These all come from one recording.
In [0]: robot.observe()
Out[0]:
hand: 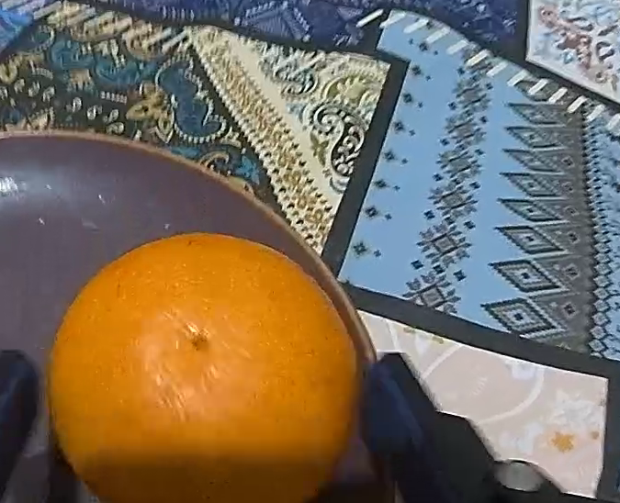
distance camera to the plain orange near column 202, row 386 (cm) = 9.3
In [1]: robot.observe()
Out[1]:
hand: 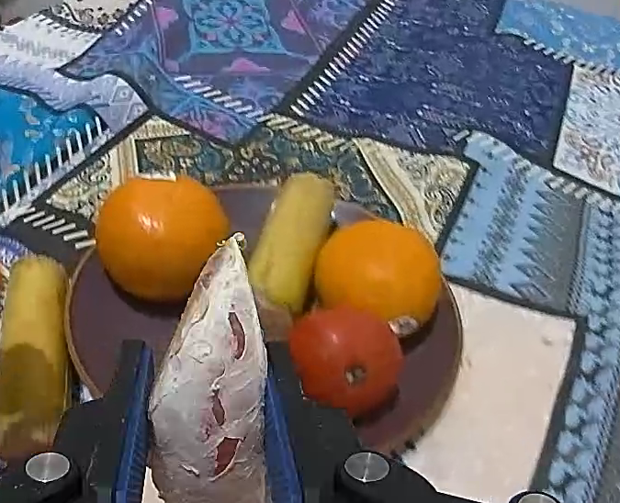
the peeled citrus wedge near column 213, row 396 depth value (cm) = 10.4
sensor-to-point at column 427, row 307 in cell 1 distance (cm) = 26.3
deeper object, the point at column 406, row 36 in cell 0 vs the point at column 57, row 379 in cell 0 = point at column 406, row 36 in cell 0
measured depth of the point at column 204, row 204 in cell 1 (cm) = 27.0
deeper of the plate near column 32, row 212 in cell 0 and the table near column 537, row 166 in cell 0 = table
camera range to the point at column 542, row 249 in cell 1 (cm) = 33.4
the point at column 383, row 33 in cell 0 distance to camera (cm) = 22.3
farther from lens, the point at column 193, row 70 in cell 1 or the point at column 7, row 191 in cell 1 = point at column 193, row 70 in cell 1
